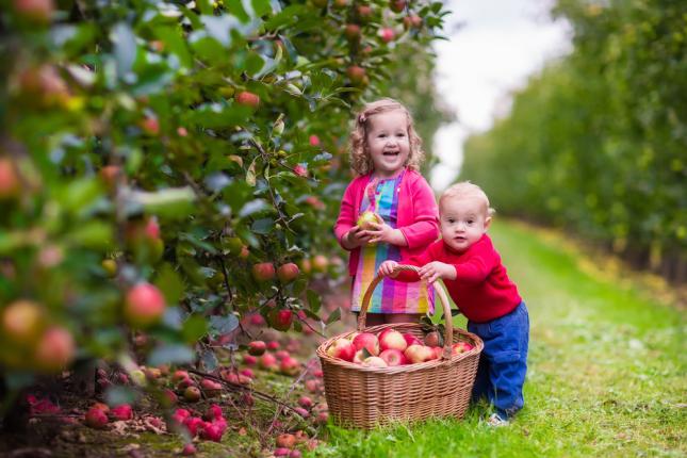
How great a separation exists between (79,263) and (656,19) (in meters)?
6.03

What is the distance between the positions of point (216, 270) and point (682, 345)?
4115 millimetres

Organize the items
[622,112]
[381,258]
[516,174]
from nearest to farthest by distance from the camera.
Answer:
[381,258], [622,112], [516,174]

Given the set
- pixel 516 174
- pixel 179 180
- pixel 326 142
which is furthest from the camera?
pixel 516 174

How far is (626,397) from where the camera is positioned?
3.73 m

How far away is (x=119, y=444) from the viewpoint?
103 inches

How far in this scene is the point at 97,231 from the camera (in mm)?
1486

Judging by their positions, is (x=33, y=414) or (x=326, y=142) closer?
(x=33, y=414)

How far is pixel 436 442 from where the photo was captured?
109 inches

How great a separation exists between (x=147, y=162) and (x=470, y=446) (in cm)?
159

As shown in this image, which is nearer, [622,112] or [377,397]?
[377,397]

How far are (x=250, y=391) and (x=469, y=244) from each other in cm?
121

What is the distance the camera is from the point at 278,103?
12.3 ft

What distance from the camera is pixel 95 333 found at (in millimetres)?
1679

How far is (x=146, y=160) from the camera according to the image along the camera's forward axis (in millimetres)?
2096

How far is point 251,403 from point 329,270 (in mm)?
1590

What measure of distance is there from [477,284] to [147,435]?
160cm

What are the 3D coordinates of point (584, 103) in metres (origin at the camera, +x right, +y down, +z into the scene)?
(4.56, -2.37, 13.46)

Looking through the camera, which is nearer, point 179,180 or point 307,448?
point 179,180

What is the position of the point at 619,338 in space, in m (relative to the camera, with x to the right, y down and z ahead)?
(2.35, 0.93, 6.04)

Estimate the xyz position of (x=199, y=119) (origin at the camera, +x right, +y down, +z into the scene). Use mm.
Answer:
(-428, -325, 2113)

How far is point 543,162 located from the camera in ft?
65.1

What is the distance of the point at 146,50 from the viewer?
80.5 inches
